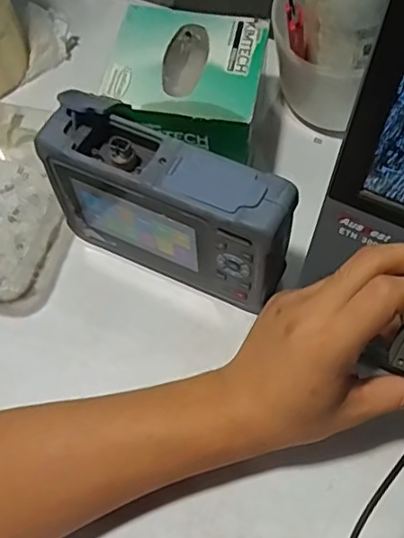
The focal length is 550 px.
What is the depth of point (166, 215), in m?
0.354
